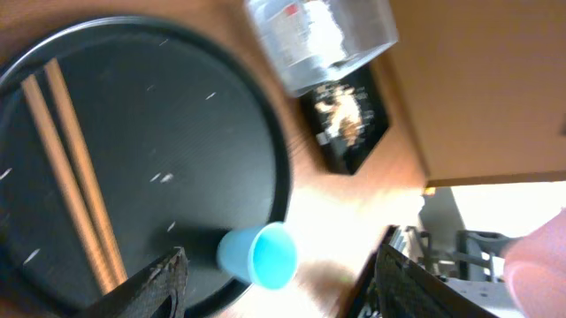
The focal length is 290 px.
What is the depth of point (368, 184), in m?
0.678
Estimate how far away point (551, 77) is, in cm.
68.1
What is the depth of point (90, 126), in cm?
29.1
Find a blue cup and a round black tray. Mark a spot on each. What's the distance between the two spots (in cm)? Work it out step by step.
Blue cup: at (271, 253), depth ~ 37.5 cm
Round black tray: at (178, 119), depth ~ 36.0 cm
Gap across the image ~ 20.8 cm
Depth gap = 37.5 - 36.0 = 1.5 cm
Straight-line distance = sqrt(gap across the image**2 + depth gap**2) = sqrt(20.8**2 + 1.5**2) = 20.9 cm
